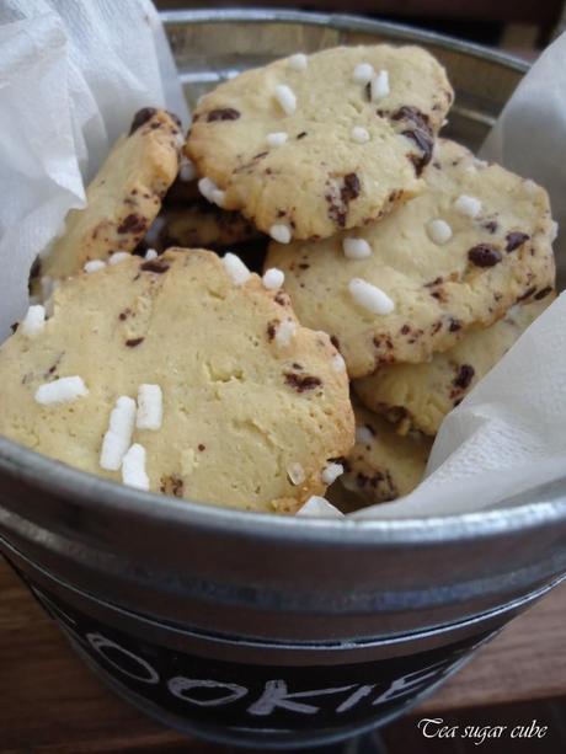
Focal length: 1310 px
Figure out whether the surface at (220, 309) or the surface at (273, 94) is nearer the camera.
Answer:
The surface at (220, 309).
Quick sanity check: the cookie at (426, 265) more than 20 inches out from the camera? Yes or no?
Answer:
No.
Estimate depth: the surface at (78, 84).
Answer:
About 11.6 inches.
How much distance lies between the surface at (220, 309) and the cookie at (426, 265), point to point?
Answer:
About 2.0 inches.
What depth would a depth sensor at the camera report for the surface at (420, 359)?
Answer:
About 10.6 inches.
